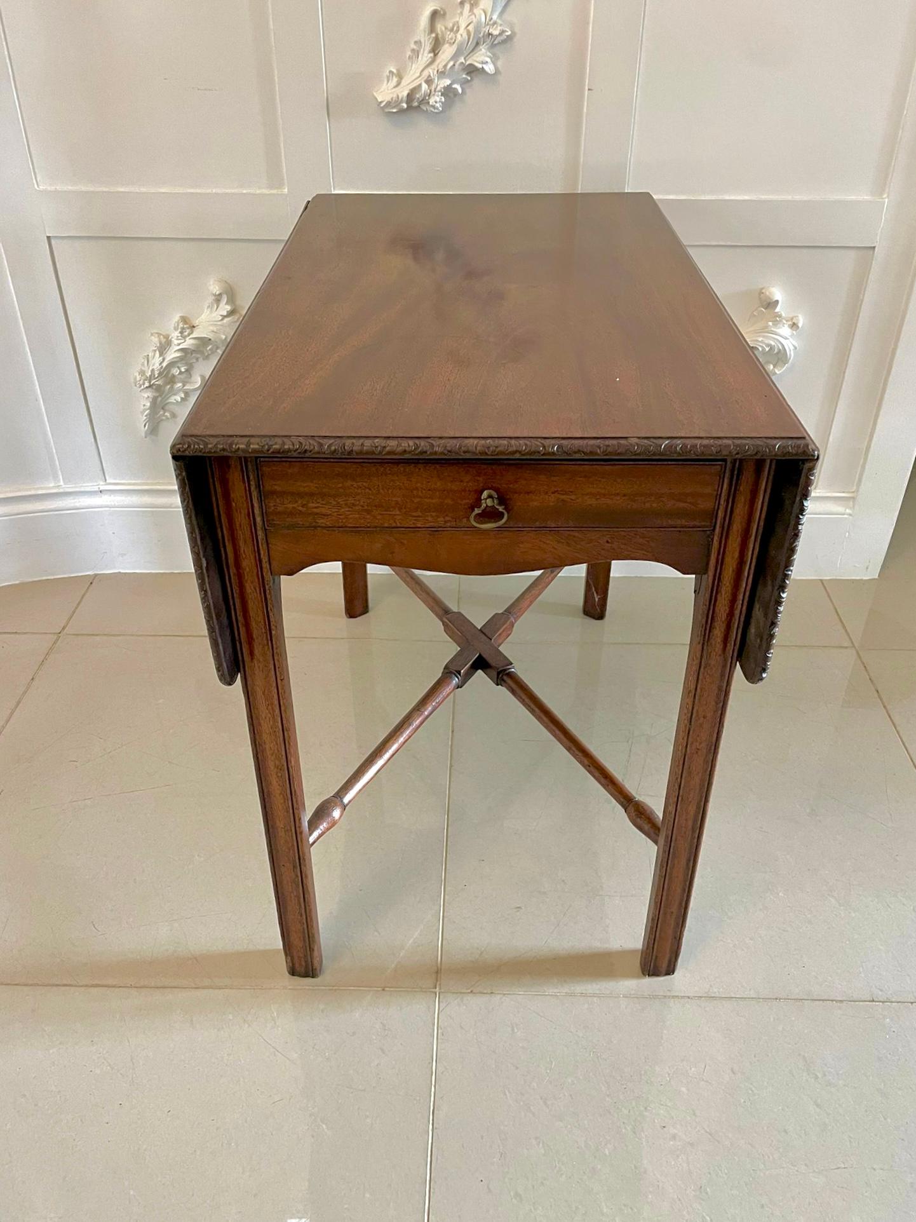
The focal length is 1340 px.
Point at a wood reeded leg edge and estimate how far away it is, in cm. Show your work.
Pixel: (268, 708)
Edge pixels: (235, 459), (308, 975)
Apparent size = √((308 - 235)² + (975 - 459)²) = 521 px
Actual size ≈ 50.7 cm
Depth = focal length × actual size / apparent size = 1340 × 50.7 / 521 = 130.4 cm
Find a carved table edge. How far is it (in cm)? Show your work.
Pixel: (493, 448)
Edge pixels: (176, 444), (816, 454)
Apparent size = √((816 - 176)² + (454 - 444)²) = 640 px
Actual size ≈ 53.8 cm
Depth = focal length × actual size / apparent size = 1340 × 53.8 / 640 = 112.6 cm
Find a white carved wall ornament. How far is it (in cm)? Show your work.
Pixel: (183, 356)
Edge pixels: (143, 431), (231, 286)
Apparent size = √((231 - 143)² + (431 - 286)²) = 170 px
Actual size ≈ 24.5 cm
Depth = focal length × actual size / apparent size = 1340 × 24.5 / 170 = 193.1 cm
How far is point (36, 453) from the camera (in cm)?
203.2
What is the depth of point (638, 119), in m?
1.741
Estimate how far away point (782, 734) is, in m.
1.805
